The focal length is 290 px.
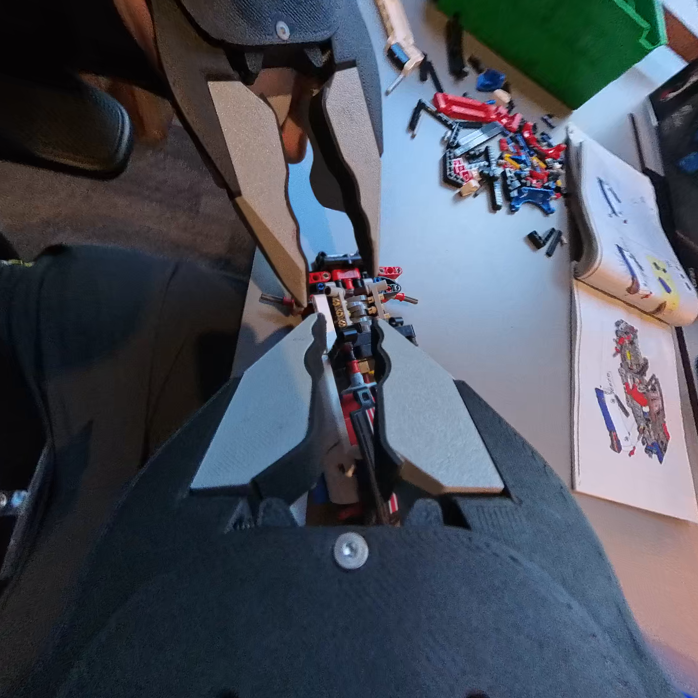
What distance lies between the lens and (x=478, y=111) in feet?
1.192

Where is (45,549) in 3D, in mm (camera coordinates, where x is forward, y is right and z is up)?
(218, -227, -150)

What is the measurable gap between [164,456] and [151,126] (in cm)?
119.2

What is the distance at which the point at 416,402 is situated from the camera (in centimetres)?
8.6

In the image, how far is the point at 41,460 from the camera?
22.0 cm

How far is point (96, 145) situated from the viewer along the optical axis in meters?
0.211

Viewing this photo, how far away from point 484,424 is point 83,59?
0.326 meters

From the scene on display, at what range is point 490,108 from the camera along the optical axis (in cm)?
37.3

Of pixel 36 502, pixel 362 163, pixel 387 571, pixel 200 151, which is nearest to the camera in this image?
pixel 387 571

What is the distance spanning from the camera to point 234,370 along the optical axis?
0.207 m

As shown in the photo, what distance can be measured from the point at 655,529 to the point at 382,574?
45.5 cm

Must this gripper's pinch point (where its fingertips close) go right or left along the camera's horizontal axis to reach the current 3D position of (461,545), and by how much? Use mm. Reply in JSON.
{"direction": "right", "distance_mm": 20}

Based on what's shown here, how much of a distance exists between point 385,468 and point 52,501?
0.980ft

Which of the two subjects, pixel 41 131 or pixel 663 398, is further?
pixel 663 398

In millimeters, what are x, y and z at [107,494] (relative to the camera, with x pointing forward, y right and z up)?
(252, -208, -125)

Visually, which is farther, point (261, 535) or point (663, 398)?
point (663, 398)

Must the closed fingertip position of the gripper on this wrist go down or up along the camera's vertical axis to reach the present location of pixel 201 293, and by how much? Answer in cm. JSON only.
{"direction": "up", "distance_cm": 4.8}

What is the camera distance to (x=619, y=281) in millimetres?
353

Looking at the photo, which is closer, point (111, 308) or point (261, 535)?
point (261, 535)

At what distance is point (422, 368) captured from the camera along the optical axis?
10.0cm

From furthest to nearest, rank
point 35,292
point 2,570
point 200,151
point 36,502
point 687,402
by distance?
point 687,402 > point 35,292 > point 36,502 > point 2,570 > point 200,151

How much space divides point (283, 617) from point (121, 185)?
116.8 cm

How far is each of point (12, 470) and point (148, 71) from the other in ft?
0.935

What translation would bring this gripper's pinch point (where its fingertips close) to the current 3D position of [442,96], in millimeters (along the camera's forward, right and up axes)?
(194, 112, 284)

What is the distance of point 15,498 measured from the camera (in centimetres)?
18.8

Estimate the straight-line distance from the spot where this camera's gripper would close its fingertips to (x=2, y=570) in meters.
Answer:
0.269

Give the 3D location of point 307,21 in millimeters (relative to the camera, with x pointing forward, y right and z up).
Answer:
(124, -18, 138)
